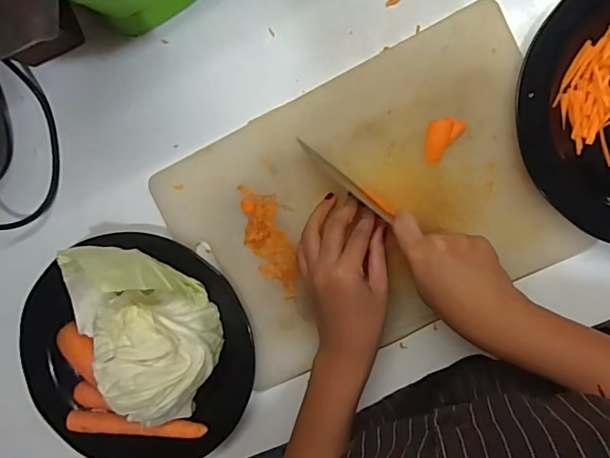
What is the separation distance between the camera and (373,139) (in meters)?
0.431

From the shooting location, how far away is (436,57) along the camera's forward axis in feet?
1.376

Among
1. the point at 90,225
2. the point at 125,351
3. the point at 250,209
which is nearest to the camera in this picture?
the point at 125,351

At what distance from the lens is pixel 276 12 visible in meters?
0.450

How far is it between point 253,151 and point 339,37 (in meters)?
0.127

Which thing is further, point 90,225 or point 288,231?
point 90,225

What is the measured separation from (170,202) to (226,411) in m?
0.207

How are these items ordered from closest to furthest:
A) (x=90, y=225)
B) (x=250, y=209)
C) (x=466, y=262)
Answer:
(x=466, y=262) < (x=250, y=209) < (x=90, y=225)

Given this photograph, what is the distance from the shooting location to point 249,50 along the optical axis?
45.6cm

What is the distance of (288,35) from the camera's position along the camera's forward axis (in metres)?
0.449

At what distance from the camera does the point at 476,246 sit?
0.372 metres

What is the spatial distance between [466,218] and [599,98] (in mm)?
142

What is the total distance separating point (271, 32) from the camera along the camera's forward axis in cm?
45.2

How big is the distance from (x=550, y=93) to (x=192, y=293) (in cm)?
35.2

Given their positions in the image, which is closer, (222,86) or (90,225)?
(222,86)

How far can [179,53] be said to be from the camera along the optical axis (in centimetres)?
47.1

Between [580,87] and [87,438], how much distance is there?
552 millimetres

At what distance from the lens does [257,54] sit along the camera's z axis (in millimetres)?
454

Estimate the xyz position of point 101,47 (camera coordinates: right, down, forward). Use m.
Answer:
(-0.191, -0.171, 0.487)

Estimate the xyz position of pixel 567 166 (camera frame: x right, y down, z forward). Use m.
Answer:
(0.219, -0.052, 0.395)

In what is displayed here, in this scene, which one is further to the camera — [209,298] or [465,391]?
[209,298]

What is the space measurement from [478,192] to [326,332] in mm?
178

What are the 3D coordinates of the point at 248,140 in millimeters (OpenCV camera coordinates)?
(-50, -80, 455)
